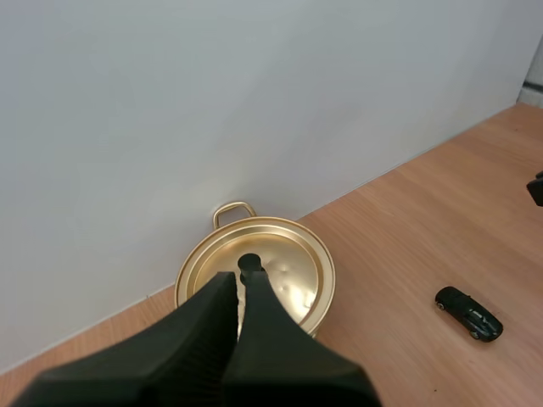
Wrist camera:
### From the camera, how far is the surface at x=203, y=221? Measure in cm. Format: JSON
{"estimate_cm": 42.5}

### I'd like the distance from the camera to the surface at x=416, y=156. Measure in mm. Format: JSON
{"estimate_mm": 567}

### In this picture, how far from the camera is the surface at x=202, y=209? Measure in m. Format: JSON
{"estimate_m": 0.413}

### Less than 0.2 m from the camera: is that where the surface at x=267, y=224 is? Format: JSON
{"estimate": false}

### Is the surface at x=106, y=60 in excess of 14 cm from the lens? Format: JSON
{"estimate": true}

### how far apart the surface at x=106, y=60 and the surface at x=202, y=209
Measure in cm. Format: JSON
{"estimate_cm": 19.8}

